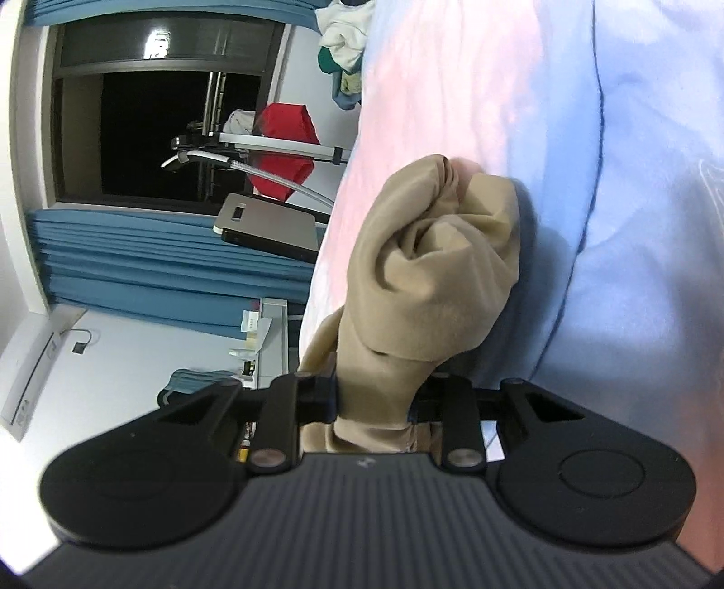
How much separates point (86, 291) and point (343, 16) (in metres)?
2.258

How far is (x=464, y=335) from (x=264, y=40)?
1.831m

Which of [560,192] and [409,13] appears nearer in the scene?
[560,192]

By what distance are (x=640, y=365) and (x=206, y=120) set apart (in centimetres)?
221.1

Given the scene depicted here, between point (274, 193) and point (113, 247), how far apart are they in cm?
130.3

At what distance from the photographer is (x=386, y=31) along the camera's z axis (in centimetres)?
38.0

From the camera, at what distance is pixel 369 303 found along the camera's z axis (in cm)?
9.5

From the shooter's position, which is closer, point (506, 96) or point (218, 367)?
point (506, 96)

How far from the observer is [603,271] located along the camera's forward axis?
0.116 m

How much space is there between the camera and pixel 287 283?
2130 millimetres

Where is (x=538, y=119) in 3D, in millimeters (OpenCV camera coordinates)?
(98, -93, 161)

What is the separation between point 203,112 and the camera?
166.6 centimetres

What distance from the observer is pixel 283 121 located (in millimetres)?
1185

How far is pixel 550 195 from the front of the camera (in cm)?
14.6

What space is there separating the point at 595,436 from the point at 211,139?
1180mm

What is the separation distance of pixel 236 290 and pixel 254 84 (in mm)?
1312

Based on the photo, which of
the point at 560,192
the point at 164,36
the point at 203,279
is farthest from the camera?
the point at 203,279

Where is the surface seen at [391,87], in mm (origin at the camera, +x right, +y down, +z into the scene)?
(30, -245, 378)

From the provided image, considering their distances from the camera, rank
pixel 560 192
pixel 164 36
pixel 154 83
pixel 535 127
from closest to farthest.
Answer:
pixel 560 192
pixel 535 127
pixel 164 36
pixel 154 83

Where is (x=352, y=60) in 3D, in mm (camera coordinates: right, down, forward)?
(-55, -754, 982)

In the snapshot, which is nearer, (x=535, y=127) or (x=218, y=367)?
(x=535, y=127)

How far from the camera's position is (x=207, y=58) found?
1.322 meters

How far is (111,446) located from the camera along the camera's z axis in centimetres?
5.0
